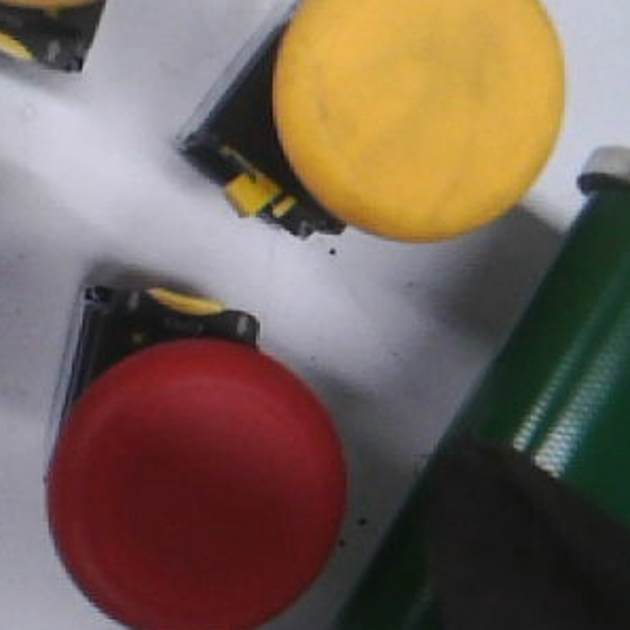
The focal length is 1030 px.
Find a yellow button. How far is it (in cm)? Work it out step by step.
Position in the image: (417, 70)
Opposite edges: (273, 89), (563, 89)
Apparent size = 563 - 273 = 290 px
Real size: about 3.8 cm
Distance from the camera = focal length * real size / apparent size = 1030 * 3.8 / 290 = 13.5 cm
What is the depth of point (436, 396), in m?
0.214
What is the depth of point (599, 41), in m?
0.213
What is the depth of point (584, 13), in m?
0.212
